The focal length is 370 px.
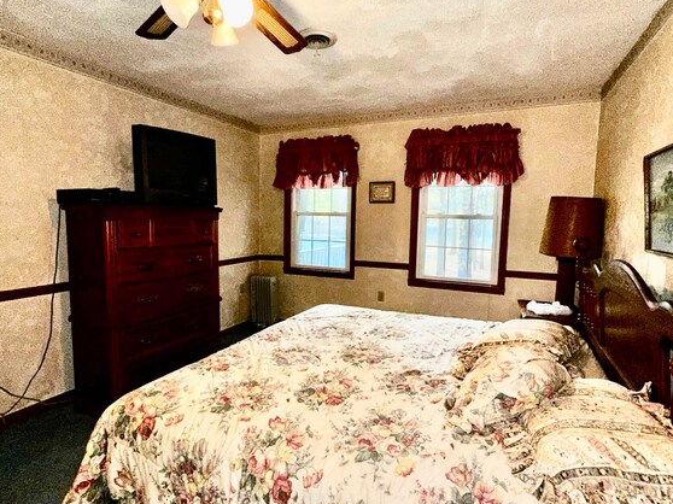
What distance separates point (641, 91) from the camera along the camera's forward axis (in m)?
2.15

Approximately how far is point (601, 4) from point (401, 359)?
82.9 inches

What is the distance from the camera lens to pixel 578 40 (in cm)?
221

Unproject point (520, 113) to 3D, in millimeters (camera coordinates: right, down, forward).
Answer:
(1738, -1304, 3398)

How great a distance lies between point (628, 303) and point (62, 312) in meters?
3.54

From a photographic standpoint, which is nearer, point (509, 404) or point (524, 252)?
point (509, 404)

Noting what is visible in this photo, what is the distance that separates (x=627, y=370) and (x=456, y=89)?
2504 mm

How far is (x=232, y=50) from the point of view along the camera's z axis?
8.11ft

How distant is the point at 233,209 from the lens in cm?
427

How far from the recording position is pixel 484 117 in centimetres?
353

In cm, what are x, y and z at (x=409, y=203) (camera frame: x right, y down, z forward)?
(79, -53, 393)

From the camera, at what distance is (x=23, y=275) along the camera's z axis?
8.34 ft

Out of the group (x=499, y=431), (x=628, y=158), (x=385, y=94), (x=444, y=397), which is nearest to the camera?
(x=499, y=431)

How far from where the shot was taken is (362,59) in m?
2.58

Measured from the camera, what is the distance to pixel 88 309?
261cm

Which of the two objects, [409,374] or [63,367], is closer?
[409,374]

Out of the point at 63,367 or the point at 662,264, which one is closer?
the point at 662,264

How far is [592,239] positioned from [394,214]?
1.88 meters

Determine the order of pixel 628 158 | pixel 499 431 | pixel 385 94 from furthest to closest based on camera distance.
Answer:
pixel 385 94, pixel 628 158, pixel 499 431

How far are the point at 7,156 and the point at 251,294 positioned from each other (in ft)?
8.80

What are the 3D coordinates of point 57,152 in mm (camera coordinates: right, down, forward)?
(-2014, -720, 2675)

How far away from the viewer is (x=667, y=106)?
177cm

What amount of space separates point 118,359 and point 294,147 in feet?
9.34
